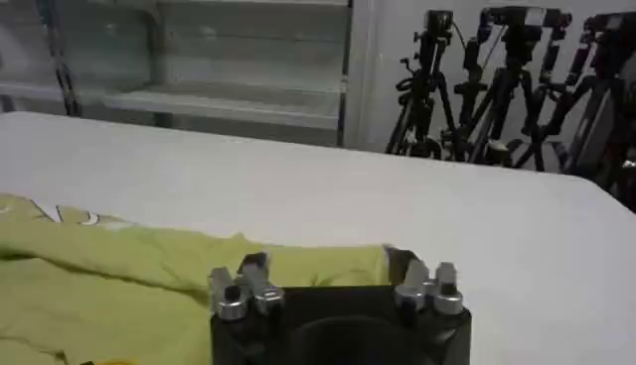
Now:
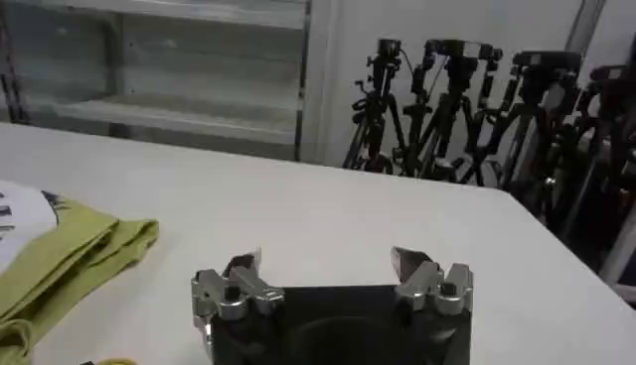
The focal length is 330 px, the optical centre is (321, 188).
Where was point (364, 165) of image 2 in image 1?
[409, 149]
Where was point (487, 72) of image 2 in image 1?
[552, 42]
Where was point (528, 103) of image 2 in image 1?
[601, 75]
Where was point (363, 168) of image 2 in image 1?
[408, 153]
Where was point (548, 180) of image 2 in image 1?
[626, 162]
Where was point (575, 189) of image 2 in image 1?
out of view
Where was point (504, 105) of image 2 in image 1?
[570, 79]
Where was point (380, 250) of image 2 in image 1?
[448, 250]
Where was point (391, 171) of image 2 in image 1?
[439, 155]
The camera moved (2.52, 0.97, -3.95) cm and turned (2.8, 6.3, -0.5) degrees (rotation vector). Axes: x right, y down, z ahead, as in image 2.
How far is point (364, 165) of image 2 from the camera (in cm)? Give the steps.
Match in image 1: (409, 149)
Lens distortion: small
Without the rotation = (409, 149) rotated by (-2.8, -6.3, 0.5) degrees = (371, 167)
Disparity in x = 371 - 364 = 7 px, too small to triangulate
Depth ≈ 115.9 cm
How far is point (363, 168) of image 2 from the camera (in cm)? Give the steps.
Match in image 1: (408, 153)
Lens distortion: small
Without the rotation = (408, 153) rotated by (-2.8, -6.3, 0.5) degrees = (370, 170)
Disparity in x = 370 - 363 = 7 px, too small to triangulate
Depth ≈ 116.5 cm
